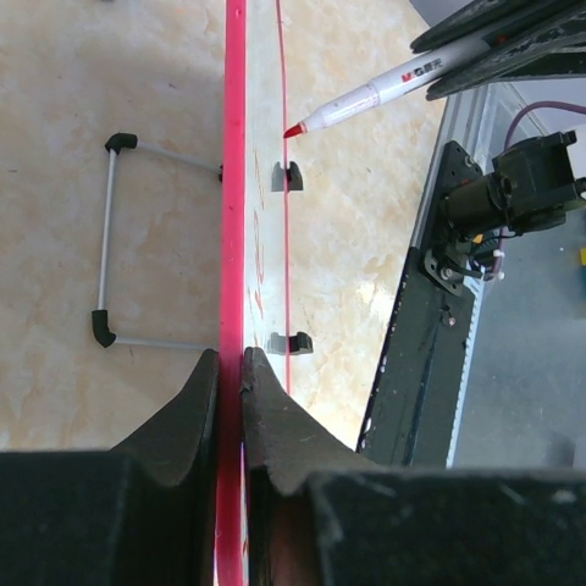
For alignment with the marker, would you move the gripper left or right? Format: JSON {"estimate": "right"}
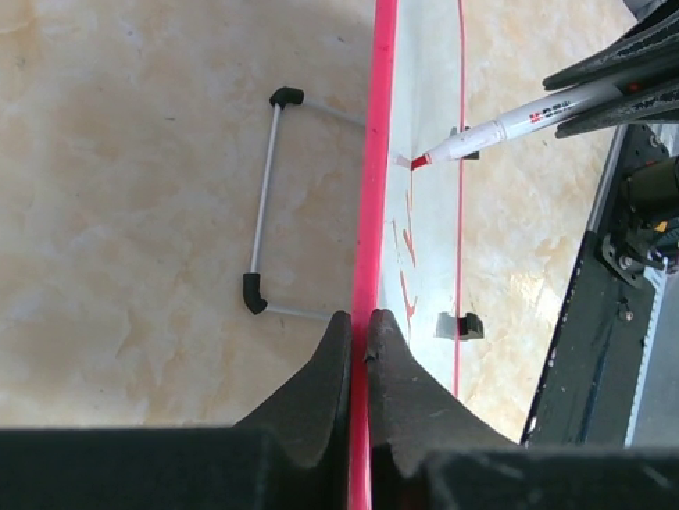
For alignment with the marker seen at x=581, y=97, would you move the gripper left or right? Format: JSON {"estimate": "right"}
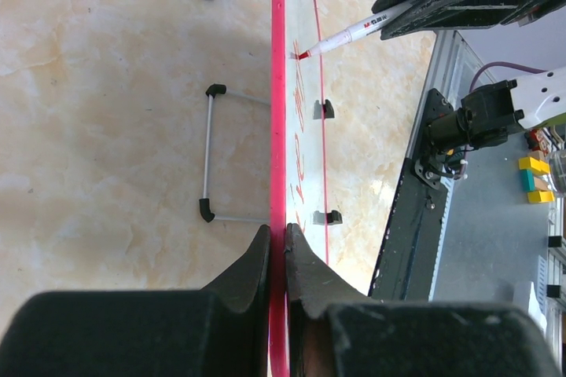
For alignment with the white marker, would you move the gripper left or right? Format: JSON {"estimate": "right"}
